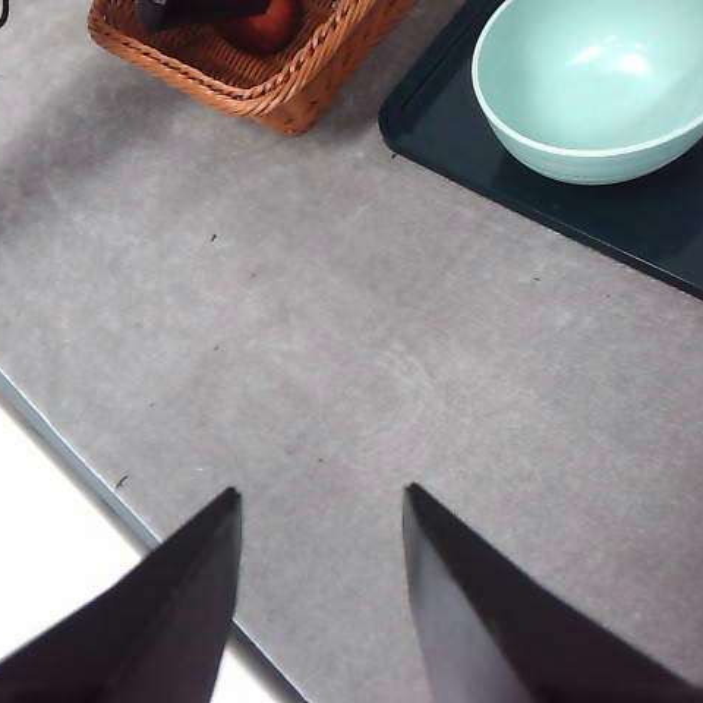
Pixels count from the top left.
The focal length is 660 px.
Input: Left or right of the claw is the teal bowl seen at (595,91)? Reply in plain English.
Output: Looks like right.
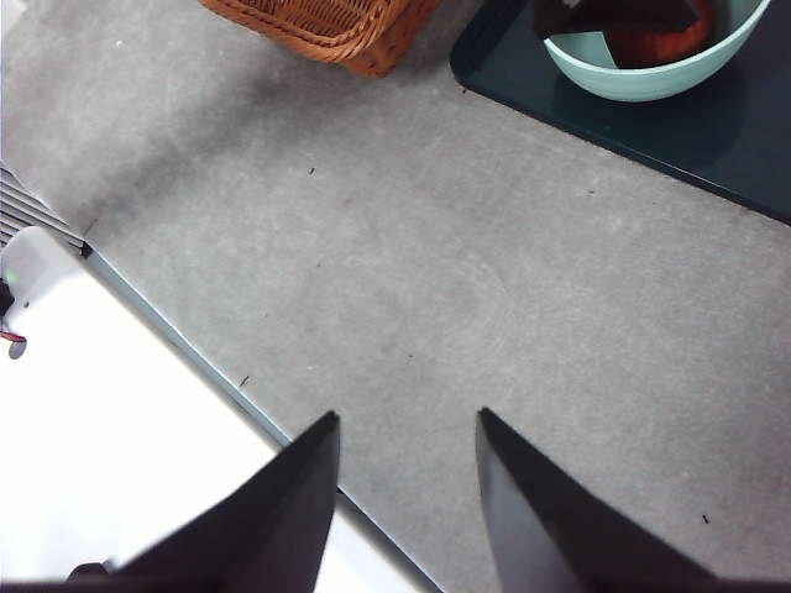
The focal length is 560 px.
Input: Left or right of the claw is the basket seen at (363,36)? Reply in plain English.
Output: Looks like left.
